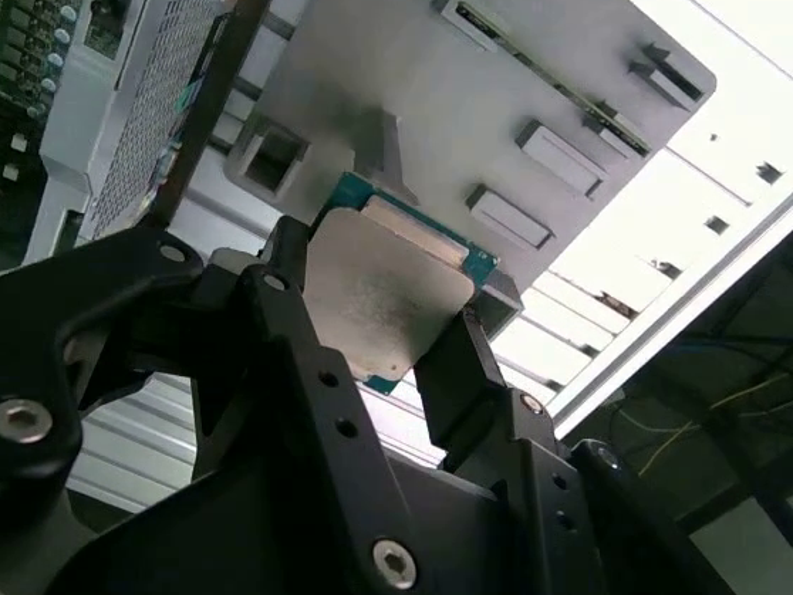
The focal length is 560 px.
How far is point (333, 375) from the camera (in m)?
0.088
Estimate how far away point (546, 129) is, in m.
0.321
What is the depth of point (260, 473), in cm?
7.5
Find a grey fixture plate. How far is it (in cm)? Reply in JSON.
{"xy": [371, 46], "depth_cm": 31.3}
